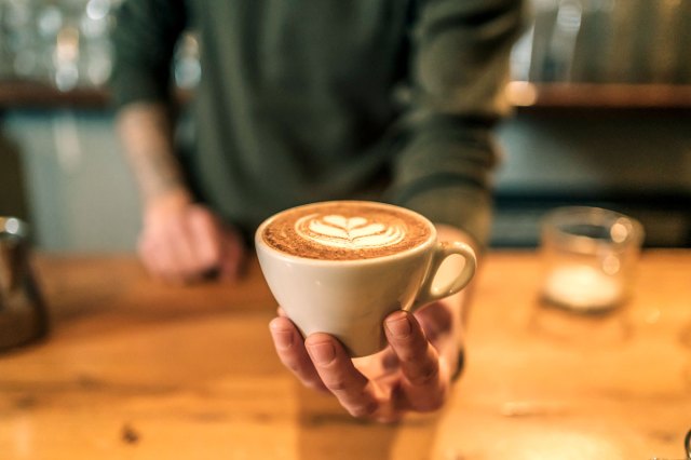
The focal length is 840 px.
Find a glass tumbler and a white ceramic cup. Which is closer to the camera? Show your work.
Glass tumbler: at (588, 257), depth ≈ 70.9 cm
White ceramic cup: at (361, 286), depth ≈ 42.6 cm
Comparison: 42.6 < 70.9
Answer: white ceramic cup
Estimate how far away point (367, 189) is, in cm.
82.1
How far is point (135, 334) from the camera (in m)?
0.629
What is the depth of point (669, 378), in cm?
57.7
